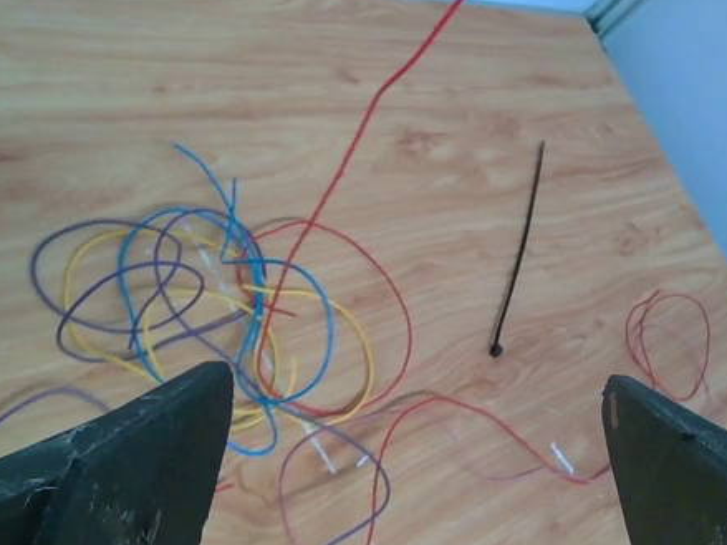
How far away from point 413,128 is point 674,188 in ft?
1.156

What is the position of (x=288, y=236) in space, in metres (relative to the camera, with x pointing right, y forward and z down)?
(-0.045, 0.407, -0.022)

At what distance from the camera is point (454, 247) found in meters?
0.474

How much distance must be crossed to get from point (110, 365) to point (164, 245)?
7.5 centimetres

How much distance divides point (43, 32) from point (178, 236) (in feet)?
0.467

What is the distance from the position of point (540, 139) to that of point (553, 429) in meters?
0.284

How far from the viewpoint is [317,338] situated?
1.256 ft

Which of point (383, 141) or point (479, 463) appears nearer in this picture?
point (479, 463)

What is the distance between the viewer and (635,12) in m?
0.789

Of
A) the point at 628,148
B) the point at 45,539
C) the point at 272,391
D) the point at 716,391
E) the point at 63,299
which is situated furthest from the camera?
the point at 628,148

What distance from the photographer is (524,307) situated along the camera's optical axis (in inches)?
19.01

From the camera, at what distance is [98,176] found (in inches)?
14.31

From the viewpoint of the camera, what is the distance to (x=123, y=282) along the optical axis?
343 millimetres

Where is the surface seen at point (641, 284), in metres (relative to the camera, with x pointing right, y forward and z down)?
(0.255, 0.574, 0.010)

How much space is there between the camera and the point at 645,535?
0.113m

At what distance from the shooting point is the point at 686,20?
29.33 inches

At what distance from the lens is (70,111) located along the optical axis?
0.373m

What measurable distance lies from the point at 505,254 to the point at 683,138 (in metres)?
0.419

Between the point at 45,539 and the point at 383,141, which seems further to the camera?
the point at 383,141

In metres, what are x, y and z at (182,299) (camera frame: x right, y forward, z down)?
(-0.096, 0.354, 0.014)

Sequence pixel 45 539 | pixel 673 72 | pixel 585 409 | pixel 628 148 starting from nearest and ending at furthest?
pixel 45 539
pixel 585 409
pixel 628 148
pixel 673 72

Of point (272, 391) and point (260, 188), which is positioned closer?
point (272, 391)

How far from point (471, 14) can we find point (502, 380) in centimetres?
38.0
